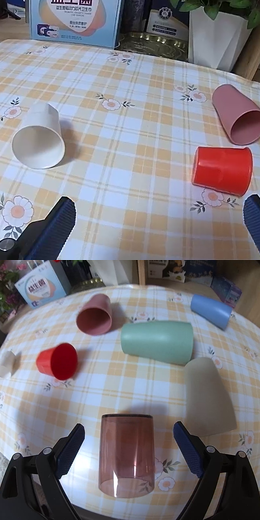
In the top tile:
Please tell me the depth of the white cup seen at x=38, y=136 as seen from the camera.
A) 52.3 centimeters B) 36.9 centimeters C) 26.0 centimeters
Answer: C
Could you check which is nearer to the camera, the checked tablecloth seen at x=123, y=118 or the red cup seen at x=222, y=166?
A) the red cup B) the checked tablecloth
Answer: A
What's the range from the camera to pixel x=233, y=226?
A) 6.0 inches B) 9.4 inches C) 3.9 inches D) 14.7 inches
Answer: B
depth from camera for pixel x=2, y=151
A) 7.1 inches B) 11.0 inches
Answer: B
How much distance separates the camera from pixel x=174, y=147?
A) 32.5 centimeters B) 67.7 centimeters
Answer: A
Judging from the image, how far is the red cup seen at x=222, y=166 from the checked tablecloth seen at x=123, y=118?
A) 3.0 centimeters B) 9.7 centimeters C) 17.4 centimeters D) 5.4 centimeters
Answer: C
